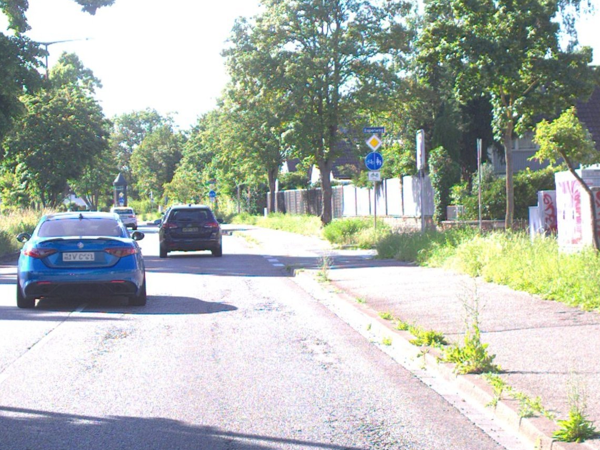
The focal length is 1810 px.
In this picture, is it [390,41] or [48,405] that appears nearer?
[48,405]

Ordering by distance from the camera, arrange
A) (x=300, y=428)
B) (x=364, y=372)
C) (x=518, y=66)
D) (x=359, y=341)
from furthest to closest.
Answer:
1. (x=518, y=66)
2. (x=359, y=341)
3. (x=364, y=372)
4. (x=300, y=428)

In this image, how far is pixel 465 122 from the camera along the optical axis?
67174 millimetres

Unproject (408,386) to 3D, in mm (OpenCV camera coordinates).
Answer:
(899, 1333, 15105)

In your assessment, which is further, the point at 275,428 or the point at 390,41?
the point at 390,41

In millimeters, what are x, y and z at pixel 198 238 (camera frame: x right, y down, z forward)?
(-2777, 389, 49656)

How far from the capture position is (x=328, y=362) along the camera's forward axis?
1748 centimetres

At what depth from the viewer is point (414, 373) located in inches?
640

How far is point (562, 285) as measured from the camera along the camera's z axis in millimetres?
24196

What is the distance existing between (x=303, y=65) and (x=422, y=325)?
1889 inches

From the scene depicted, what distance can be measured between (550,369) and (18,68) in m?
36.3

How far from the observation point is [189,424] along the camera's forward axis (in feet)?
40.9

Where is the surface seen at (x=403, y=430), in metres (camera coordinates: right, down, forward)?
(0.70, 1.38, 12.29)

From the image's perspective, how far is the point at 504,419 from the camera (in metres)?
13.0

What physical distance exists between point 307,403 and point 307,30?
57358 millimetres

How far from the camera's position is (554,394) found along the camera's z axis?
13.1 m

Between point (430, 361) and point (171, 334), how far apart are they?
458 cm

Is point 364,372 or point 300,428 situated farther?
point 364,372

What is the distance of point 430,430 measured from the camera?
12334mm

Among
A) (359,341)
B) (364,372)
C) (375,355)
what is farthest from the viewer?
(359,341)

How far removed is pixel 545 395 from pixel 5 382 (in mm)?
4820

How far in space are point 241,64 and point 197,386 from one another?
56066 mm

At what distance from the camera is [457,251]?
34.7m
